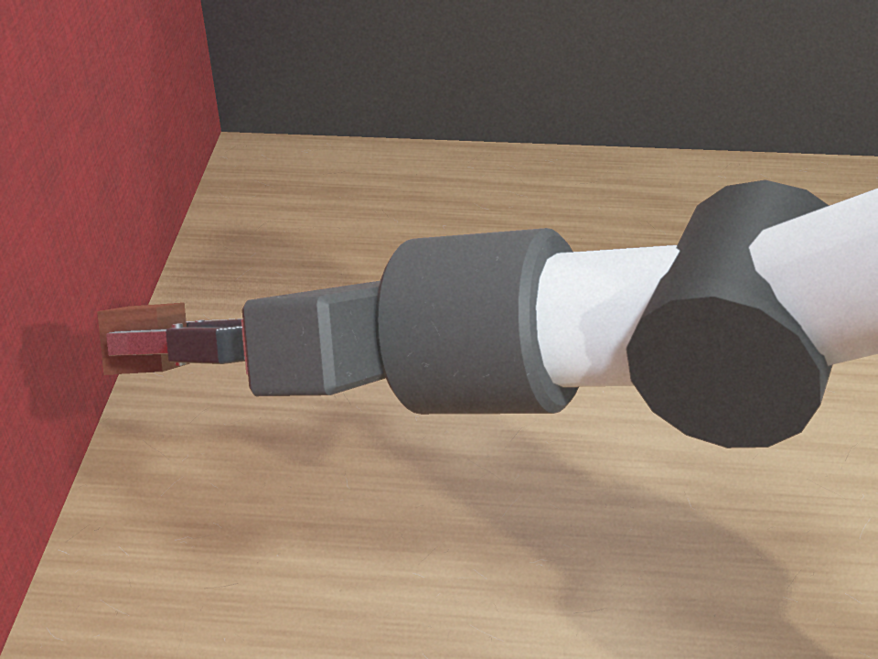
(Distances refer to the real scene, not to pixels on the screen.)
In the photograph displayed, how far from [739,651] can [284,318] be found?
0.314 m

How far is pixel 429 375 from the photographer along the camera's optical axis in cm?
44.1

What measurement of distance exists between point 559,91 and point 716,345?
0.557 m

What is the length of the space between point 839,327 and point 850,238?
0.094 feet

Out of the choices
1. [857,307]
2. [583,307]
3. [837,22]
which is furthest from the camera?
[837,22]

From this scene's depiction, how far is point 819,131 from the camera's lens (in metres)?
0.915

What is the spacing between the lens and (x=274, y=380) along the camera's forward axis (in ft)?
1.402

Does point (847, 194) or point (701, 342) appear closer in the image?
point (701, 342)

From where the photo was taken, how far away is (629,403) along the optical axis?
2.377 feet

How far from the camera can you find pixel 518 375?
1.398 ft

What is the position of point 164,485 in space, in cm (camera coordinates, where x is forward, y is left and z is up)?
(67.9, 15.8, -9.0)

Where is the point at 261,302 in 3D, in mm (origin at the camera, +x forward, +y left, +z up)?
(428, 65, 10)

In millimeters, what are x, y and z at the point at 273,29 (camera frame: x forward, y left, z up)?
(899, 127, 228)

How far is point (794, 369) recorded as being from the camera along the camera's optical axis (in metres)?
0.380

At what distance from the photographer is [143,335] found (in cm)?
50.4

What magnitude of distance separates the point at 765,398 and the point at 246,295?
0.481 metres

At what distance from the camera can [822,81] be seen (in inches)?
34.91

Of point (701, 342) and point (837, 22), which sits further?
point (837, 22)

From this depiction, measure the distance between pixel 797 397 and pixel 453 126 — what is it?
594 mm

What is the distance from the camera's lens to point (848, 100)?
2.936 feet

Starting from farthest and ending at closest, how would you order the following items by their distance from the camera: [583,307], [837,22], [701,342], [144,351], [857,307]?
[837,22] > [144,351] > [583,307] > [701,342] > [857,307]

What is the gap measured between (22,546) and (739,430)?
1.284 feet
